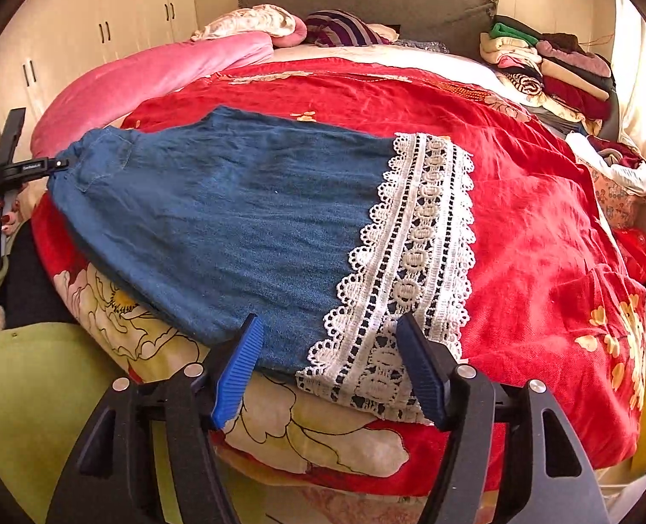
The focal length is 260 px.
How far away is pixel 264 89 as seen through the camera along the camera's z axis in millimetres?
391

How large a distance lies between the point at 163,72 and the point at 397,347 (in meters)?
1.01

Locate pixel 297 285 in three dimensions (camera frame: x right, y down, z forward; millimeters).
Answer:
(-13, 12, 134)

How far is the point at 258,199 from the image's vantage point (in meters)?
0.18

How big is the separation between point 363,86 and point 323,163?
0.30 m

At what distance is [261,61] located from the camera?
0.86m

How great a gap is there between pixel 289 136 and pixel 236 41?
3.207 ft

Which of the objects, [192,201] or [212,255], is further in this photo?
[192,201]

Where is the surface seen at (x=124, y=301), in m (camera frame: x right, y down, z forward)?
(-0.144, 0.029, 0.149)

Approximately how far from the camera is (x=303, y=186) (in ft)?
0.60

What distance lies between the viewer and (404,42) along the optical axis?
1.30 meters

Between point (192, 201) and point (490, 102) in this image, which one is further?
point (490, 102)

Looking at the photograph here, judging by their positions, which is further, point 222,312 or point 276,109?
point 276,109

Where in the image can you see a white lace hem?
(413, 261)

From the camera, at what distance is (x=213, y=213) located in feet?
0.56

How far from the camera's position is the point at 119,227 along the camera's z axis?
17.8 centimetres

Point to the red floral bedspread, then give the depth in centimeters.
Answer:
(541, 222), 15.8 centimeters

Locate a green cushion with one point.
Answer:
(42, 393)

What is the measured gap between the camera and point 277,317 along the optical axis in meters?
0.12

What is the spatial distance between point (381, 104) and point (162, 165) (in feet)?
0.99

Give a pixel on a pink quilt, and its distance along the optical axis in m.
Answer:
(148, 82), 0.567 m
